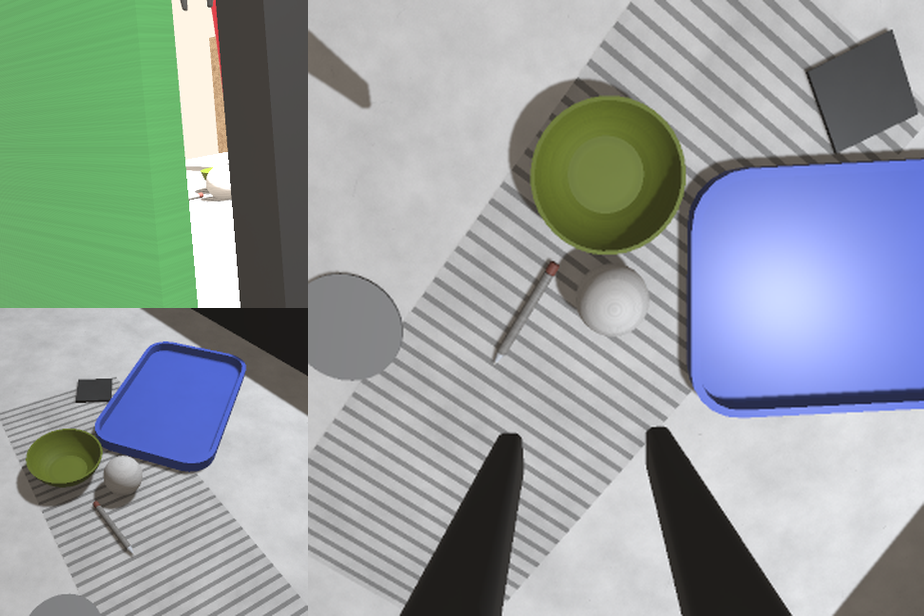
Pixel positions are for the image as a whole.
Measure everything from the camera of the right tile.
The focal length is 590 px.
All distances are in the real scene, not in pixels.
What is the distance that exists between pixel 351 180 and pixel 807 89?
1.160ft

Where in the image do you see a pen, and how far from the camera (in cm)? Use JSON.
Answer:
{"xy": [527, 309], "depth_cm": 47.7}

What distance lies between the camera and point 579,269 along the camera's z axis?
0.48 m

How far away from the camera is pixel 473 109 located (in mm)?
440

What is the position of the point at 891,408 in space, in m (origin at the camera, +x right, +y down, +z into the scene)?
(0.231, 0.084, 0.512)

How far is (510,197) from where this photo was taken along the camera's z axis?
1.508ft

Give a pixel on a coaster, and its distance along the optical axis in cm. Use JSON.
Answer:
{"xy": [346, 326], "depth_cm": 47.4}

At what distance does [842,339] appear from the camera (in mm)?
510

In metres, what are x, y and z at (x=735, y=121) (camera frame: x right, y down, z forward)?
(0.091, -0.141, 0.457)

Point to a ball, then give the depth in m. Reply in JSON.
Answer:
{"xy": [612, 299], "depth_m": 0.431}

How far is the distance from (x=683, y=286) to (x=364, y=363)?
27.4 cm

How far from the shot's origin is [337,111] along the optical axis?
0.43 meters

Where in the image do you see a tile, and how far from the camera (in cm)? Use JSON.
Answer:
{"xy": [862, 93], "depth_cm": 45.3}

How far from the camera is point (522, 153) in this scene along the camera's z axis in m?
0.45

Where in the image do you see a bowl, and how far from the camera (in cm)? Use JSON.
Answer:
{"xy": [607, 175], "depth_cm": 45.6}

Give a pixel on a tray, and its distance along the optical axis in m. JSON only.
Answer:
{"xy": [891, 283], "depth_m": 0.499}

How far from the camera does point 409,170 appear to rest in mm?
448

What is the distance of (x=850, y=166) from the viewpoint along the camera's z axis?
0.45 metres
